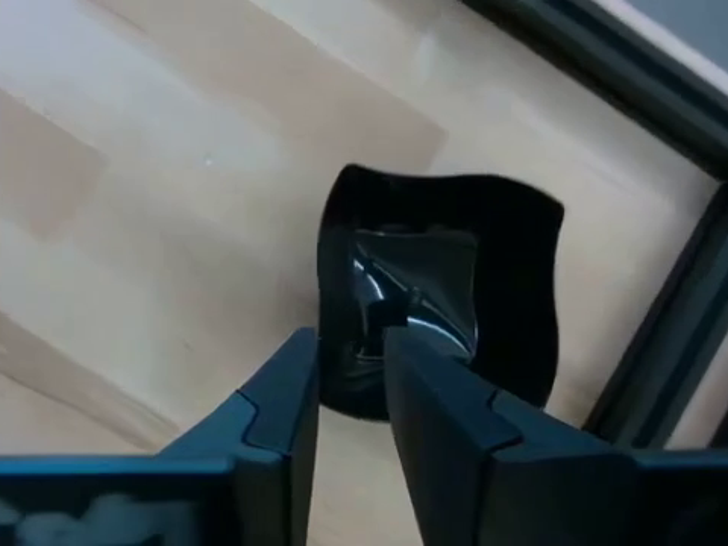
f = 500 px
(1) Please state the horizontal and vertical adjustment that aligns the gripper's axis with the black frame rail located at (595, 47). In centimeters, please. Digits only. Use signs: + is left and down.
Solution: -10.3, -7.1
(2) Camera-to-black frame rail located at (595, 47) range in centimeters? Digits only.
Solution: 19.8
